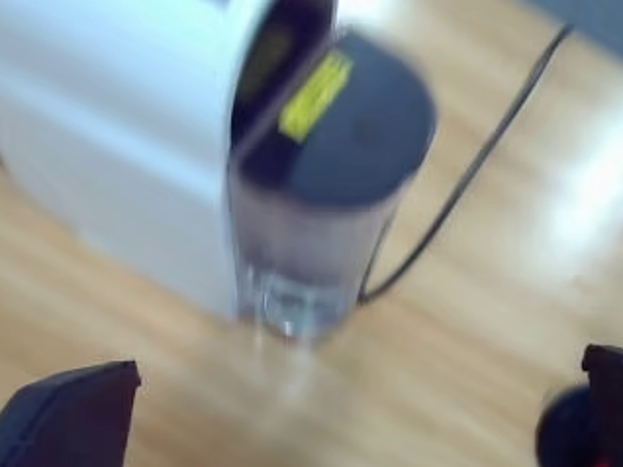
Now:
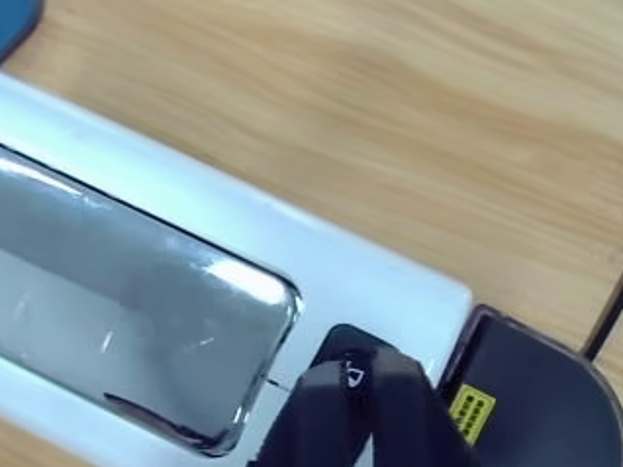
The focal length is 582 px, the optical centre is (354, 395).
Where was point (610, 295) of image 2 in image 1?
[443, 205]
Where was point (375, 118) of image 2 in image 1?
hidden
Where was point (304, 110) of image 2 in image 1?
hidden
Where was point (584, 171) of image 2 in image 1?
hidden
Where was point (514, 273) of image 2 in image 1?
hidden
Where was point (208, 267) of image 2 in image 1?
out of view
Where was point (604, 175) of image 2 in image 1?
[441, 129]
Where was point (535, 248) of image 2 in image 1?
hidden
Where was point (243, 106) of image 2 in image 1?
hidden
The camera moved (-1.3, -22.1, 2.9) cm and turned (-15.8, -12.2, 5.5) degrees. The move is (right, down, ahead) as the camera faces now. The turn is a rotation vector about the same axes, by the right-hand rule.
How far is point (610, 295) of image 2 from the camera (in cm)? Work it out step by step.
In image 1: (443, 205)
Lens distortion: small
Without the rotation = (443, 205) rotated by (15.8, 12.2, -5.5) degrees = (569, -32)
Parallax in y = -32 − 295 = -327 px
Pixels from centre = -32 − 395 = -427 px
Depth = (focal length × move down − pixels from centre × move ahead) / parallax = (582 × (-22.1) − (-427) × 2.9) / (-327) = (-12862.2 − (-1238.3)) / (-327) = -11623.9 / (-327) = 35.5 cm
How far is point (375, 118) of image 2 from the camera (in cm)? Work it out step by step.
In image 1: hidden, so can't triangulate
Estimated depth ≈ 36.9 cm
